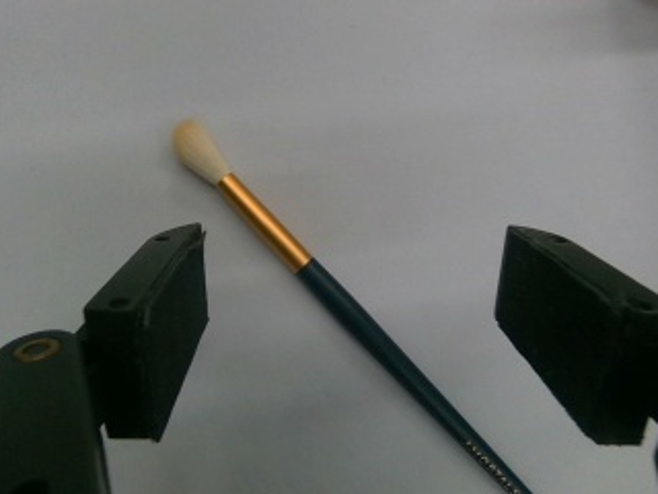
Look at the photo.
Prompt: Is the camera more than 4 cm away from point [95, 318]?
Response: Yes

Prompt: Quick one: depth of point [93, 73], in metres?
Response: Roughly 0.137 m

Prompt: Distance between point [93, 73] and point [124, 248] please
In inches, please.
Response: Roughly 2.3 in

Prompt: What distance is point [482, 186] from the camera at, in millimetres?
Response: Roughly 159 mm

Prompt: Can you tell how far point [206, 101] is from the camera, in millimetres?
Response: Roughly 143 mm

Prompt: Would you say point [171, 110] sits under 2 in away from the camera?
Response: No

